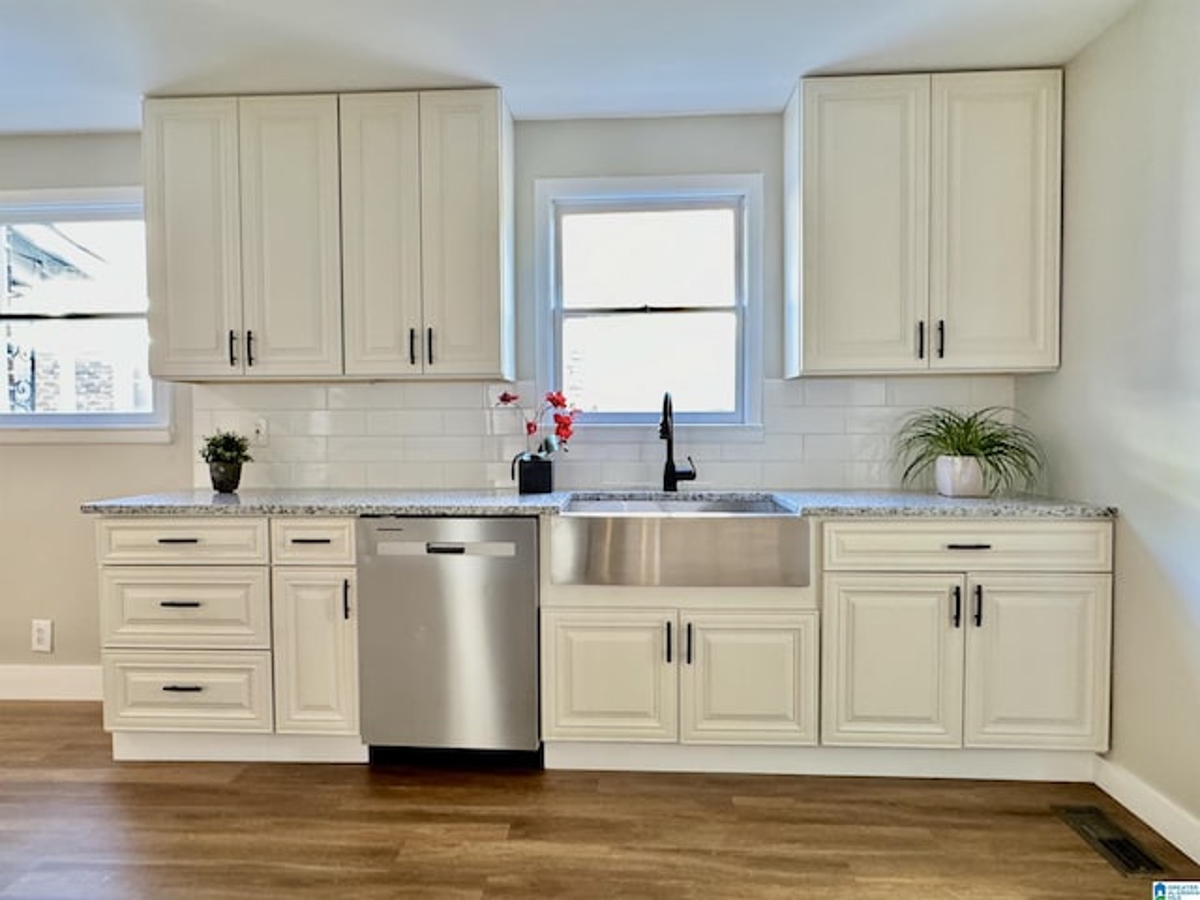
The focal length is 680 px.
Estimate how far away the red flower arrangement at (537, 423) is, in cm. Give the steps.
Edges: (494, 406), (572, 406)
Real size ≈ 31.5 cm
Size in pixels = 572 - 494 = 78 px
Distance from the camera = focal length · real size / size in pixels = 680 · 31.5 / 78 = 274.6 cm
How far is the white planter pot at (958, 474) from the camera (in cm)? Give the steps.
Edges: (934, 476), (986, 476)
Real size ≈ 18.1 cm
Size in pixels = 986 - 934 = 52 px
Distance from the camera = focal length · real size / size in pixels = 680 · 18.1 / 52 = 236.7 cm
